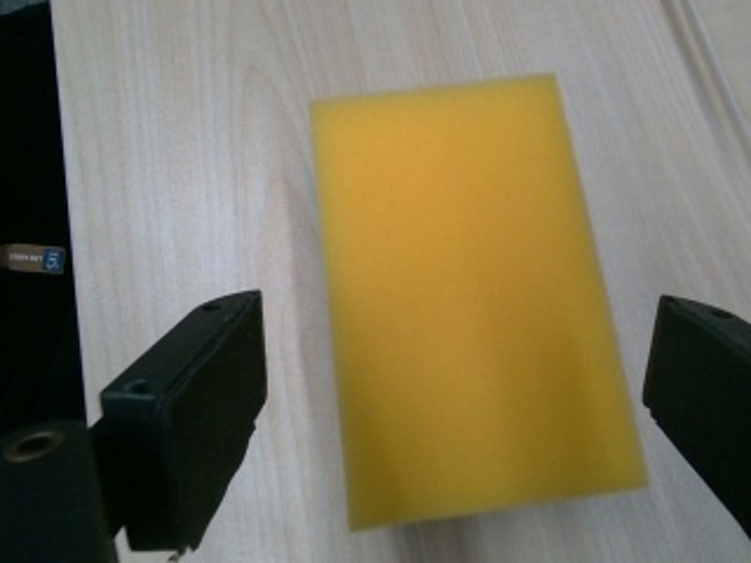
the yellow sponge depth value (centimetres)	12.0
the yellow sponge width (centimetres)	6.8
the yellow sponge overall length (centimetres)	10.8
